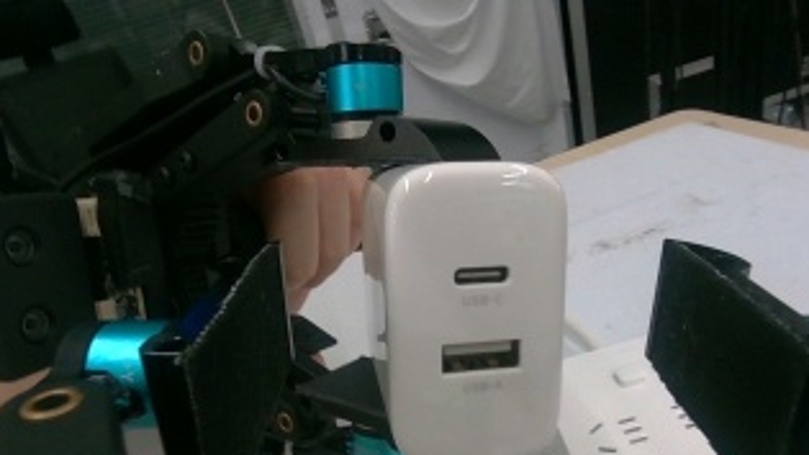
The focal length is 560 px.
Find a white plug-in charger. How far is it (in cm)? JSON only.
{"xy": [466, 219], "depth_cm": 8.3}
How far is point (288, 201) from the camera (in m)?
0.177
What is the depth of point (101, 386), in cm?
7.2
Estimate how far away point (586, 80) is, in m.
1.654
